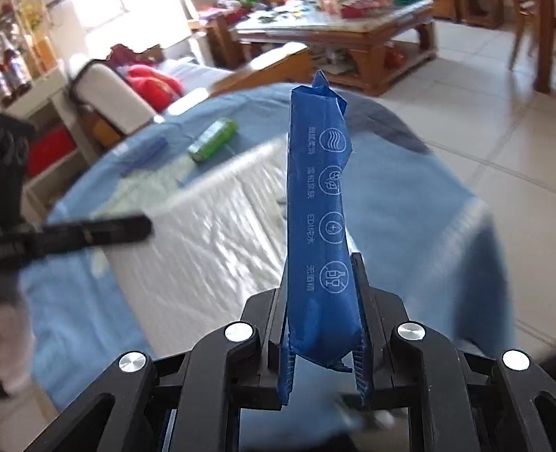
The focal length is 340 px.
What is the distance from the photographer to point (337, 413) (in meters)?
0.208

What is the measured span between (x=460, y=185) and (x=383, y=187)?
80mm

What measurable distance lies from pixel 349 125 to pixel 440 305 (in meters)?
0.258

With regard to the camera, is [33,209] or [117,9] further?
[117,9]

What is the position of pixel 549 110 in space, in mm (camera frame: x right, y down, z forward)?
(1512, -613, 1404)

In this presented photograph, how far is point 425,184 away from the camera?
31.1 centimetres

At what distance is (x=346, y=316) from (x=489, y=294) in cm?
36.4

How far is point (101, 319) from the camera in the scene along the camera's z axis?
317 mm

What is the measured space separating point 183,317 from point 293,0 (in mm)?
3006

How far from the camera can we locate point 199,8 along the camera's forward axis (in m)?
3.241

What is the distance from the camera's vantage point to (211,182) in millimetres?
429

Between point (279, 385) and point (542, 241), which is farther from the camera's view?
point (542, 241)

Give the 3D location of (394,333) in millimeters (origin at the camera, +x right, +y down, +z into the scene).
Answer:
(27, 26, 77)

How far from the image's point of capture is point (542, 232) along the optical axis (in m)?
0.993

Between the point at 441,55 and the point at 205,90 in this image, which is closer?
the point at 205,90

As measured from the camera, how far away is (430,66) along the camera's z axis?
6.878ft

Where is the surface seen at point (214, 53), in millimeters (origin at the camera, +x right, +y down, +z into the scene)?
(-674, -1689, 3095)

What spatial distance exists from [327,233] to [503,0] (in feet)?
12.379

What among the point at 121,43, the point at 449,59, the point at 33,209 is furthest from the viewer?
the point at 121,43

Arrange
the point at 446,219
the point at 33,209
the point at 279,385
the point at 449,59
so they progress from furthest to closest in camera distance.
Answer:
the point at 449,59
the point at 33,209
the point at 446,219
the point at 279,385

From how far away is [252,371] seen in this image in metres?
0.074

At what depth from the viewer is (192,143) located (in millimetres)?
523
